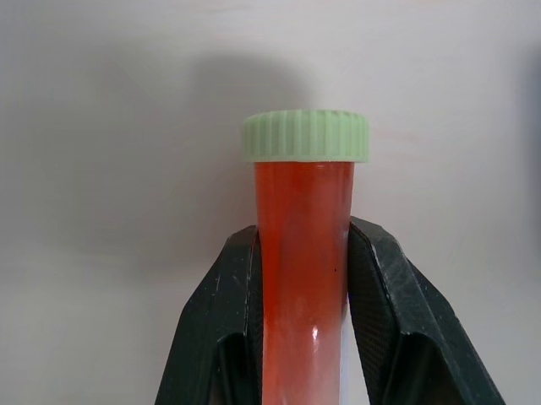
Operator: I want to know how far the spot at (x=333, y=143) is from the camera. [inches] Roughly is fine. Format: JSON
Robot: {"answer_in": 3}
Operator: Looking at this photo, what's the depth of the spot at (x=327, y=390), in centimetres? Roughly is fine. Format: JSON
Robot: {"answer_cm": 9}
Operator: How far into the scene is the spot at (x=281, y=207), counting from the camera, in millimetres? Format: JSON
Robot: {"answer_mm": 81}
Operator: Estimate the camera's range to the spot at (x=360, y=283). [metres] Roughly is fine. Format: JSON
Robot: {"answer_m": 0.08}
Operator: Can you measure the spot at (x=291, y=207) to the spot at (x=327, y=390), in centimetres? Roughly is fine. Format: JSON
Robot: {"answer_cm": 5}
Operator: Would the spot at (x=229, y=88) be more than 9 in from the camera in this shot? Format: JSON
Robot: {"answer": false}
